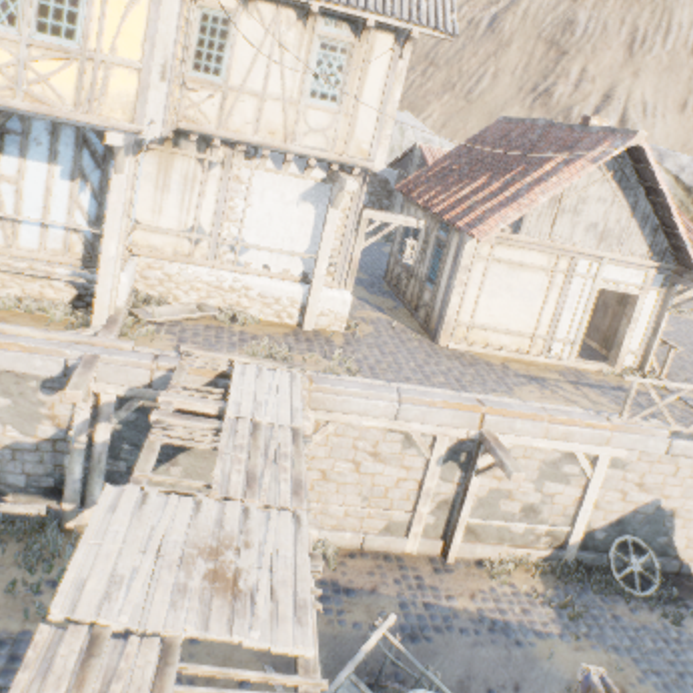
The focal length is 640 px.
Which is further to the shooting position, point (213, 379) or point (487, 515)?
point (487, 515)

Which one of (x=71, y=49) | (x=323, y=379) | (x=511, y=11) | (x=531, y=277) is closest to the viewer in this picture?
(x=71, y=49)

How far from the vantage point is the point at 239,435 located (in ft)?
31.0

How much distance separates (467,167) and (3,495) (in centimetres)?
1453

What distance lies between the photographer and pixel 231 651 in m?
10.5

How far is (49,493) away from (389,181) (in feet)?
72.2

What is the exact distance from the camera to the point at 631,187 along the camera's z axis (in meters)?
15.4

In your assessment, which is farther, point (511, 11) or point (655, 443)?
point (511, 11)

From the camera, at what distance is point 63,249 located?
12.4 m

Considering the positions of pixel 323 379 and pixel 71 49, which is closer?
pixel 71 49

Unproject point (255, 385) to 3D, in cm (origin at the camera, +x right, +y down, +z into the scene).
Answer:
(-159, 62, 1117)

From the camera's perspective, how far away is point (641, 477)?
47.0ft

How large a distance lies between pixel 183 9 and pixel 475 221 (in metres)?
8.32

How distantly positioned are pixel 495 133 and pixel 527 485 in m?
11.6

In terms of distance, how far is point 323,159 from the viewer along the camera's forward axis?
13.7 meters

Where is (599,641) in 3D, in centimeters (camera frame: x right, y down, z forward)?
(470, 540, 1279)

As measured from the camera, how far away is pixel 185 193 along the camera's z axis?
1388 cm

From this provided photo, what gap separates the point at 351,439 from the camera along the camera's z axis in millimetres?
12701

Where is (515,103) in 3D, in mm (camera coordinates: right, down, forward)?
(16155, -23453, 59457)

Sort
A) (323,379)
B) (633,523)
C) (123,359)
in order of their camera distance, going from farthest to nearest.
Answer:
(633,523)
(323,379)
(123,359)

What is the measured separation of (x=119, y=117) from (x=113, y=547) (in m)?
6.50

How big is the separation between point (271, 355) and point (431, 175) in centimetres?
1022

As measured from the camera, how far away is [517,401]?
13794mm
